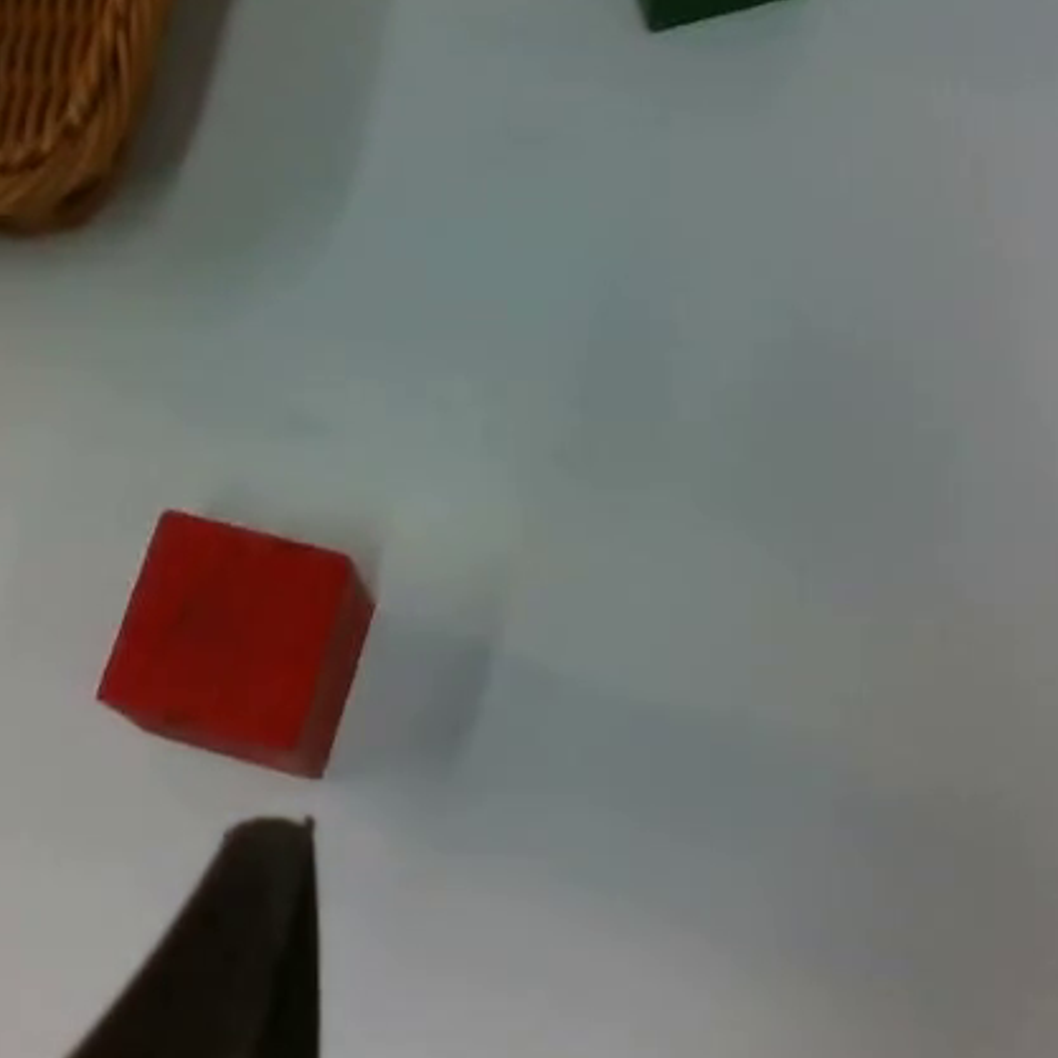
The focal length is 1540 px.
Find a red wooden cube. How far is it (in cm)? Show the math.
Position in the image: (237, 653)
Endpoints: (206, 746), (272, 536)
Size in pixels = √((272 − 206)² + (746 − 536)²) = 220 px
Real size ≈ 5.2 cm
Distance = focal length × real size / size in pixels = 1540 × 5.2 / 220 = 36.4 cm
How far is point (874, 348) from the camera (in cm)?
41.2
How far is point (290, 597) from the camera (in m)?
0.36
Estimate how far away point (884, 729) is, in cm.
37.8
